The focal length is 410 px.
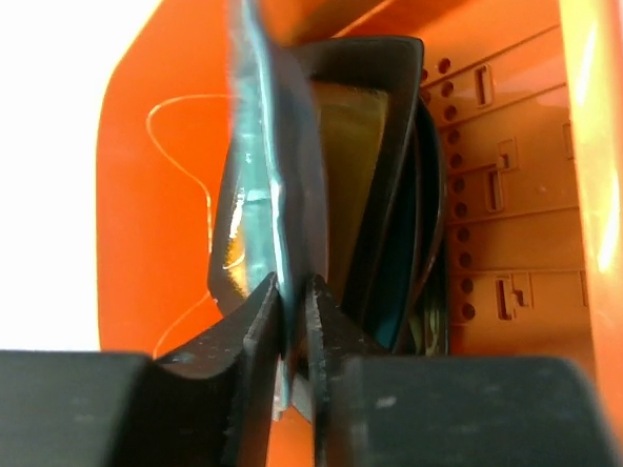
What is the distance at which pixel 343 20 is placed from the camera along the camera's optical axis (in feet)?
0.89

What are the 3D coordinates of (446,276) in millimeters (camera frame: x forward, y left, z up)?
(259, -85, -27)

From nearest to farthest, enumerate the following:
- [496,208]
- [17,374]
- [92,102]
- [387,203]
[17,374] < [387,203] < [496,208] < [92,102]

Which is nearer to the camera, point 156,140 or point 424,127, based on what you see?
point 424,127

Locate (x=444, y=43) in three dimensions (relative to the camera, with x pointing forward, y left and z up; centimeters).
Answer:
(27.5, -8.9, 12.7)

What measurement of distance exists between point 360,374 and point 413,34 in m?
0.30

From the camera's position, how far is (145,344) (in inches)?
14.36

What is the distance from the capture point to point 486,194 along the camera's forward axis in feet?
0.83

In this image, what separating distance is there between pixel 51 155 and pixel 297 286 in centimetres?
62.3

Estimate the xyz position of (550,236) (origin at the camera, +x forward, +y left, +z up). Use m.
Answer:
(0.225, -0.132, -0.001)

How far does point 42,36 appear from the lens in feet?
1.44

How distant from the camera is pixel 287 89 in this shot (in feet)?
0.46

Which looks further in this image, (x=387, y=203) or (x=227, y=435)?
(x=387, y=203)

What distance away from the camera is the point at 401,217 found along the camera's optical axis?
185 millimetres

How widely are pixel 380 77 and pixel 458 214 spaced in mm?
119

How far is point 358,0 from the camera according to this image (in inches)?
9.98

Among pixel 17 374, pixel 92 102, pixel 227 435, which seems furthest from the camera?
pixel 92 102

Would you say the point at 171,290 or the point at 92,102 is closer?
the point at 171,290

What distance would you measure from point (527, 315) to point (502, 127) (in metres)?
0.11

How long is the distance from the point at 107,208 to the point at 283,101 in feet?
0.95

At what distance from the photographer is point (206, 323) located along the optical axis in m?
0.40

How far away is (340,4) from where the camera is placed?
0.838 feet

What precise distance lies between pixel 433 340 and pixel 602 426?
238mm
